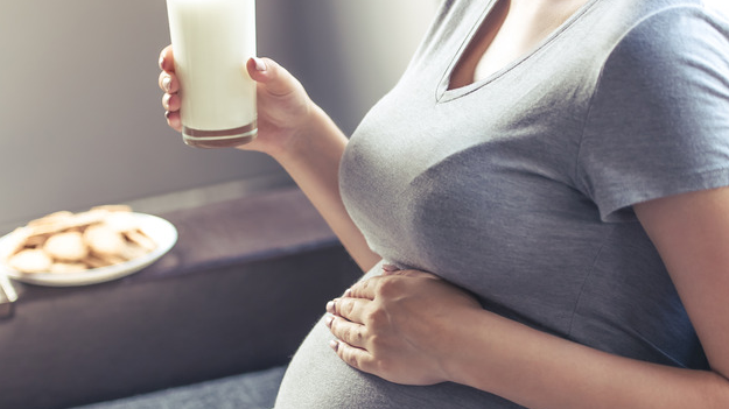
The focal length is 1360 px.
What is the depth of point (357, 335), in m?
1.019
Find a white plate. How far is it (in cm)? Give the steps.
Position in the image: (93, 274)
Opposite edges: (2, 272), (175, 241)
Apparent span = √((175 − 2)² + (272 − 241)²) = 176 px
True span ≈ 19.1 cm
Distance from the camera = focal length × true span / apparent span = 1360 × 19.1 / 176 = 147.6 cm
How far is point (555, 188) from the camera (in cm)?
92.3
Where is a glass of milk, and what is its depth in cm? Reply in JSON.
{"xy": [214, 47], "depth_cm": 104.4}
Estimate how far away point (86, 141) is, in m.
1.880
